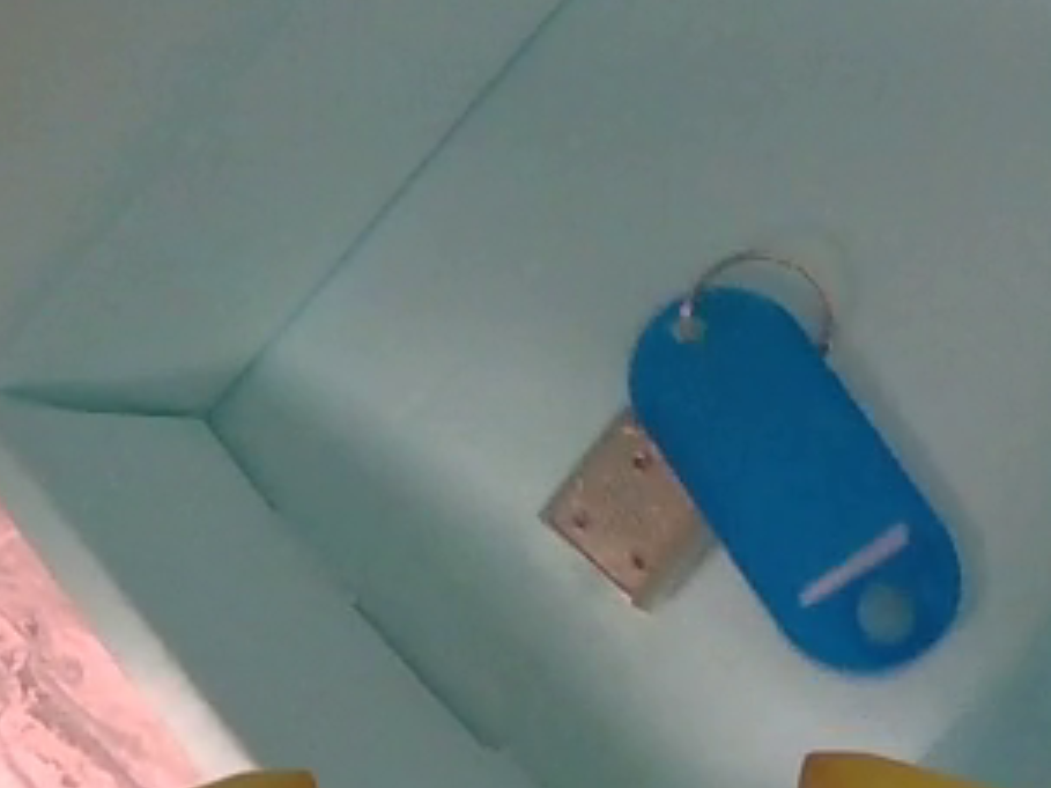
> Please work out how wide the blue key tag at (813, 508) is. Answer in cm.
Roughly 2.2 cm
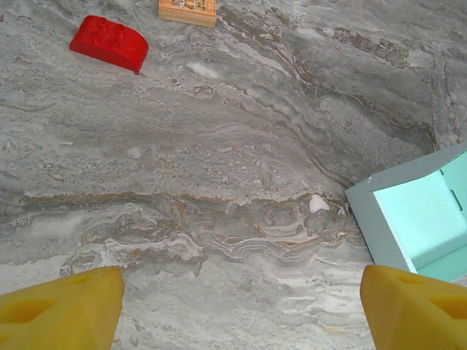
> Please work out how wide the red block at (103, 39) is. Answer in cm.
Roughly 3.5 cm
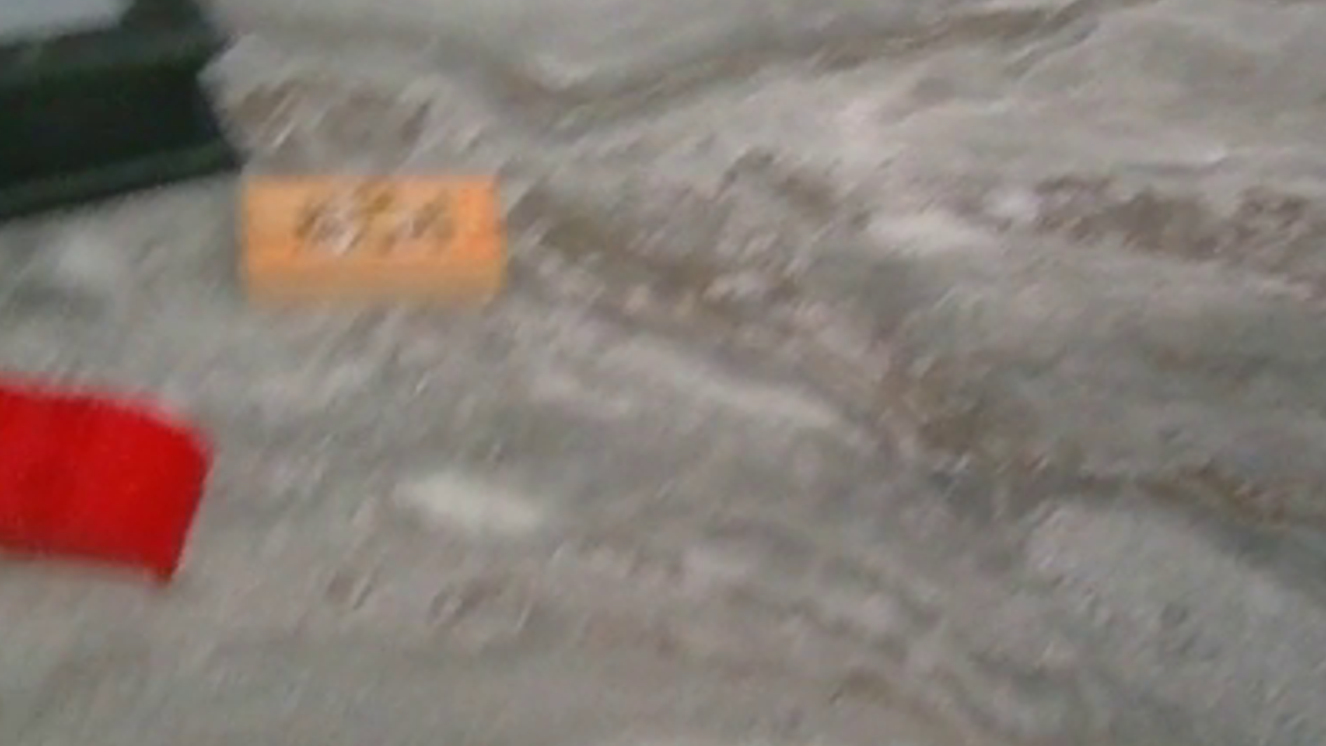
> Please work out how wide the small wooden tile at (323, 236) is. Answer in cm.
Roughly 3.0 cm
